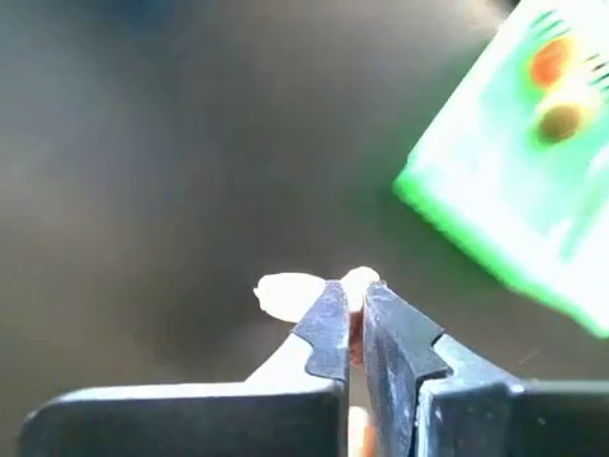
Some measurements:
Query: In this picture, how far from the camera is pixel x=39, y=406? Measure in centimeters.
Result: 17.8 centimetres
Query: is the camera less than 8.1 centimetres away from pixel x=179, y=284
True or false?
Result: False
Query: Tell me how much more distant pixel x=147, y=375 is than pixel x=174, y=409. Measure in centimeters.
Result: 15.1 centimetres
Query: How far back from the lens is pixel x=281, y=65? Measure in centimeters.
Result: 21.2 centimetres
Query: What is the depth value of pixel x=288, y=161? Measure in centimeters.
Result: 20.7 centimetres
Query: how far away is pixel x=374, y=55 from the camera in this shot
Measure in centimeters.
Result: 22.2 centimetres
